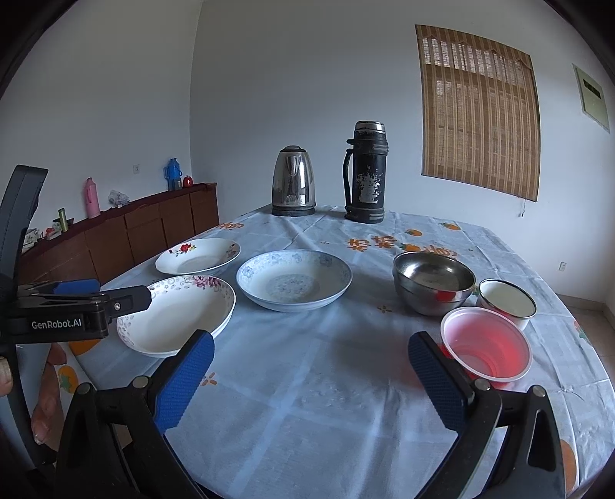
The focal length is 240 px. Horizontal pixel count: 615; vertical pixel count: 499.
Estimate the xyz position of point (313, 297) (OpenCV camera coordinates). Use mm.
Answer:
(6, 48, 345)

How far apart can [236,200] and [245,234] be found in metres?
2.038

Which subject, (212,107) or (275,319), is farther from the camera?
(212,107)

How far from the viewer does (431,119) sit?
4.895ft

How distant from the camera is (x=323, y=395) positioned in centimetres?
19.7

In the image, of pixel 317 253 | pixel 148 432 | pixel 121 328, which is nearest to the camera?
pixel 148 432

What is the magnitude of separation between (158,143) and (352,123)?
2.081 m

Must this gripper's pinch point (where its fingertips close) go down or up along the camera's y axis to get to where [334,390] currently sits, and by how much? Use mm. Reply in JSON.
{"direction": "down", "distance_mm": 84}

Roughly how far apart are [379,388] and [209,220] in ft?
8.772

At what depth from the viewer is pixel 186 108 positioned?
2.160 meters

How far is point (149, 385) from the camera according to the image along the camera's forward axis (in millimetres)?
63

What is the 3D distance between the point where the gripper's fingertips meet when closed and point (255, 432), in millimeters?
119

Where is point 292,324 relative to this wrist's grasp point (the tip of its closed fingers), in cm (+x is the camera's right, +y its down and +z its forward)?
(-2.4, 4.0, 16.7)

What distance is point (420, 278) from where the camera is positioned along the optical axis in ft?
1.142

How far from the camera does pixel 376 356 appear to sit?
0.241 m

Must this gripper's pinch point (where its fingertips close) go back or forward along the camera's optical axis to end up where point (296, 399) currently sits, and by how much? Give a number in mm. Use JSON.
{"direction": "forward", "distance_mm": 65}

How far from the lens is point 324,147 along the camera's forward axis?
74.63 inches

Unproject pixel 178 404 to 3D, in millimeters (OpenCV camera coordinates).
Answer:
(-52, 55, 71)

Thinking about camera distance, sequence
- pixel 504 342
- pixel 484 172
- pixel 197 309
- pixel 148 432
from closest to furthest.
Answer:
pixel 148 432 → pixel 504 342 → pixel 197 309 → pixel 484 172

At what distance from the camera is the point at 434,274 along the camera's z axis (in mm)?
338

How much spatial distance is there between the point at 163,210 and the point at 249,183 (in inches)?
36.56

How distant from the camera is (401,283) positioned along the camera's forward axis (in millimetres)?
296

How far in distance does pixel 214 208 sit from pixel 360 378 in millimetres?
2703

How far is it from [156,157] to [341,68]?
2120 millimetres

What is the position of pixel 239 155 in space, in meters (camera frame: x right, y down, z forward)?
(-0.744, -1.152, 2.225)

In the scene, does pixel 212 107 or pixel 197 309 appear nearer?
pixel 197 309

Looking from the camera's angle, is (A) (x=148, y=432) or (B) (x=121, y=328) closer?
(A) (x=148, y=432)
